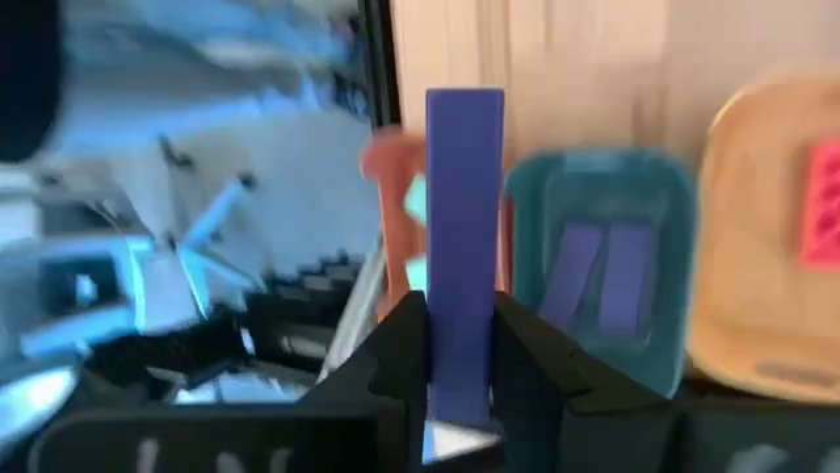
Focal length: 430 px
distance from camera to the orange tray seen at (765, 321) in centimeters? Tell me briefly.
Its depth is about 25.5 cm.
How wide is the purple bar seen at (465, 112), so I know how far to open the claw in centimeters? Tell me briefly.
I'd say 1.3 cm.
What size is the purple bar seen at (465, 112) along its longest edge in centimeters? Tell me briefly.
Looks like 6.8 cm.
